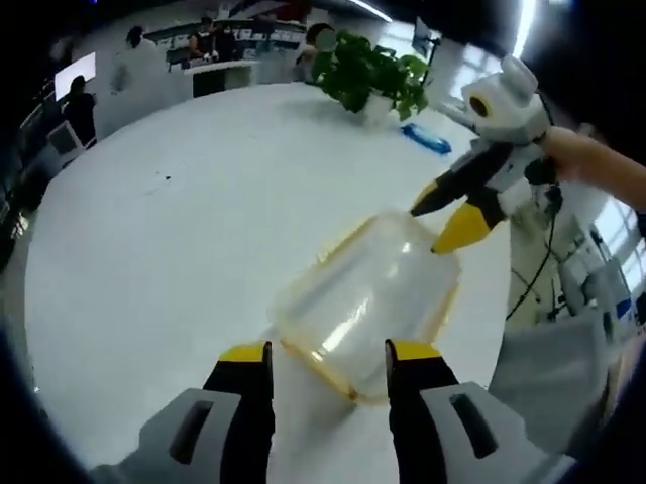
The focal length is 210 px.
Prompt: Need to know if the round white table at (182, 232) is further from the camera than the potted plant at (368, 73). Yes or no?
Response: no

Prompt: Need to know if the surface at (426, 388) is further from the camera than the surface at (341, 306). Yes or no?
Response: no

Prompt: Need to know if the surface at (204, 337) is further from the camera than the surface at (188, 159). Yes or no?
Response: no

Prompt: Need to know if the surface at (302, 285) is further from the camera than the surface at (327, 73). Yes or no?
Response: no

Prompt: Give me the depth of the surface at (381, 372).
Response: about 17.9 centimeters

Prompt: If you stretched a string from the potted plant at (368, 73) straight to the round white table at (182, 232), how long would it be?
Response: about 55.1 centimeters

